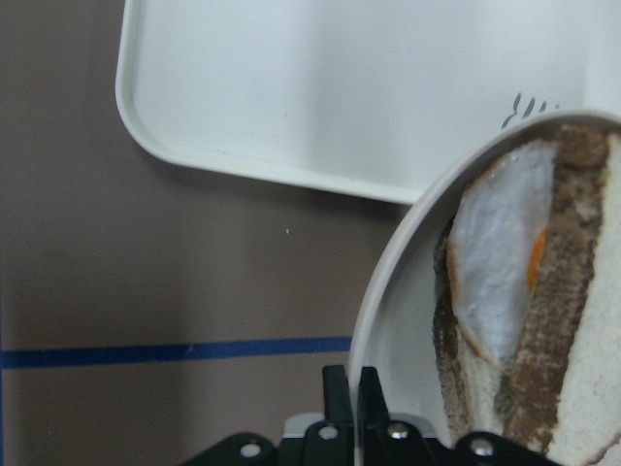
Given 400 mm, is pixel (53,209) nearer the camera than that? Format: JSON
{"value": true}
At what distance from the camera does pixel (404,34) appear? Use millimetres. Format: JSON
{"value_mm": 273}
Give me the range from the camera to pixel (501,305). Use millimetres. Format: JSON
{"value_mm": 170}
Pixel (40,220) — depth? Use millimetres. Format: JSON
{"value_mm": 231}
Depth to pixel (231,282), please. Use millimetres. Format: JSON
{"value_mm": 265}
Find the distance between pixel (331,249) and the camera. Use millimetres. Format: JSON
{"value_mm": 280}
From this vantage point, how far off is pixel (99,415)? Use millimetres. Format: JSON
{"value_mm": 253}
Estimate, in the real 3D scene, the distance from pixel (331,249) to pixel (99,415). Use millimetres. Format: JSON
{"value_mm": 163}
